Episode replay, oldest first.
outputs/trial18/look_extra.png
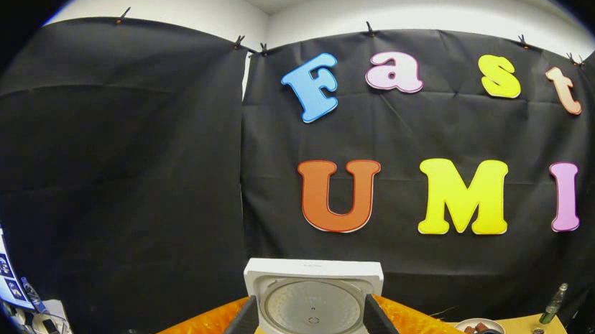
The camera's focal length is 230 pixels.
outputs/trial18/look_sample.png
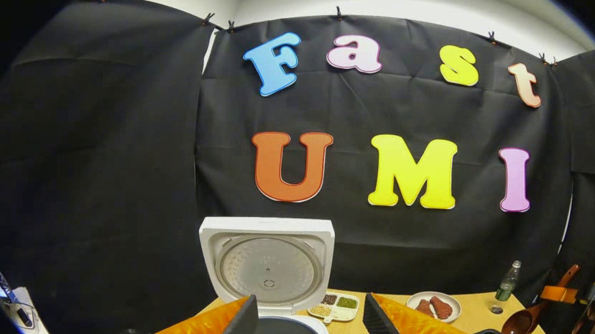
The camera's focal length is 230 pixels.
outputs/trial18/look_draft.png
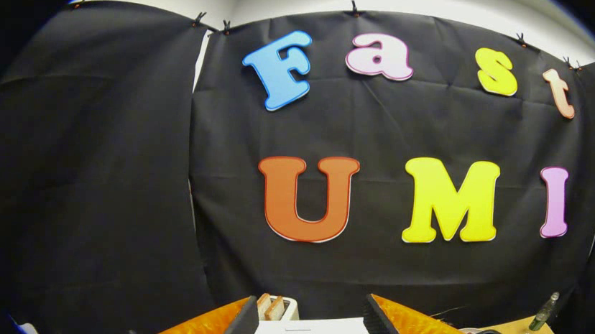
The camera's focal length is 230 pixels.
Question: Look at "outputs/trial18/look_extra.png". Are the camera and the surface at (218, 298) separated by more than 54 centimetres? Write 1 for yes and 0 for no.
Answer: 1

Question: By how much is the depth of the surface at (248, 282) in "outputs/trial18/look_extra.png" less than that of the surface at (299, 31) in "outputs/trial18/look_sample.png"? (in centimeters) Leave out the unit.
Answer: 57.5

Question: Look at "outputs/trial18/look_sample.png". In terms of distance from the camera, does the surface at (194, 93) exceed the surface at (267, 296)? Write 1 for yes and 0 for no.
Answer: 1

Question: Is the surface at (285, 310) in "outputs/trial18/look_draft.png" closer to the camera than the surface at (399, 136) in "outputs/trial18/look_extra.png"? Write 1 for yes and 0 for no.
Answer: 1

